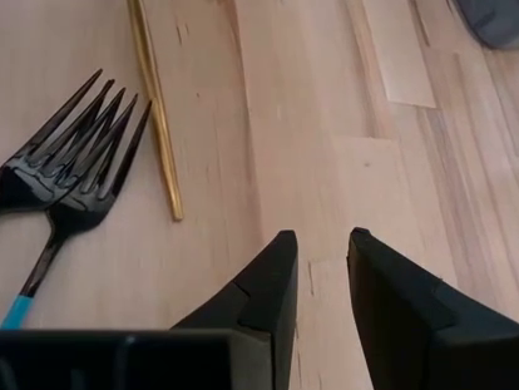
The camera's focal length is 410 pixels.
Question: Which gripper side, left or right, should face the long gold handle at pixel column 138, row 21 for a sideways push, as the camera sees it? Format: JSON
Answer: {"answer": "left"}

Question: To tow the long gold handle toward the nearer side edge of the picture, do you pull it left? Format: JSON
Answer: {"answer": "yes"}

